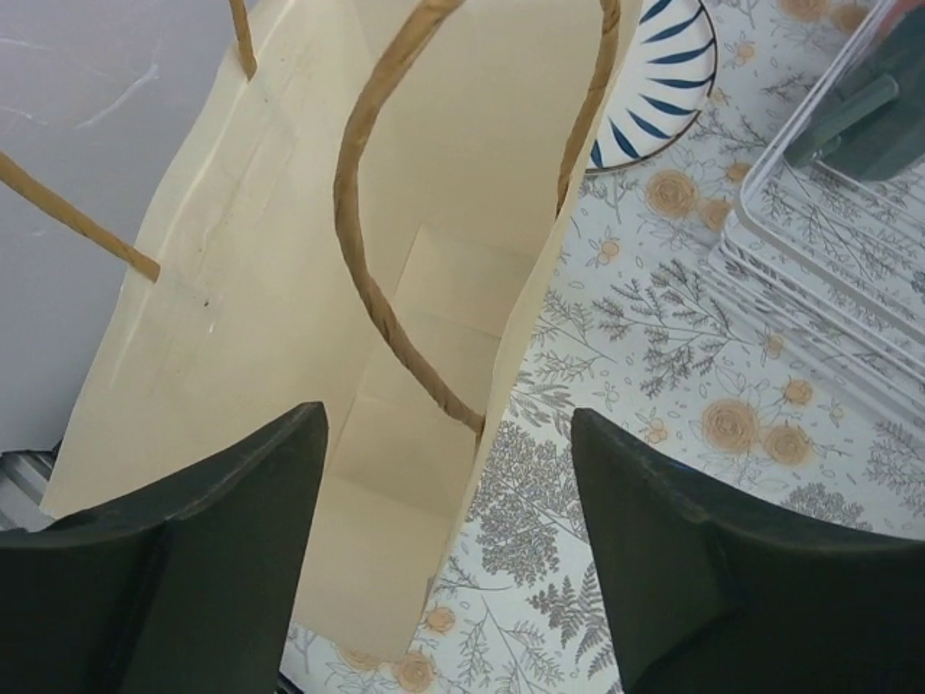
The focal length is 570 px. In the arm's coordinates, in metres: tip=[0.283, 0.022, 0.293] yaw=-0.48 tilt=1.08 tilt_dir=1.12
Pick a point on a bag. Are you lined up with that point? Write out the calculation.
Bag: pixel (252, 326)
Spot straight below the gripper: (464, 453)
Offset right in the picture ≈ -0.090 m
Offset up in the picture ≈ 0.049 m
Picture right, in the arm's axes = (cos(yaw), sin(yaw)) = (cos(-0.48), sin(-0.48)) = (0.887, -0.462)
Picture up, in the arm's axes = (-sin(yaw), cos(yaw)) = (0.462, 0.887)
Move = offset right · picture right + offset up · picture up = -0.090 · (0.887, -0.462) + 0.049 · (0.462, 0.887) = (-0.057, 0.085) m
Target = tip + move = (0.283, 0.022) + (-0.057, 0.085) = (0.226, 0.107) m
Distance to move = √((-0.057)² + 0.085²) = 0.102 m
Lined up (within 0.02 m)? 0.102 ≥ 0.02, so no
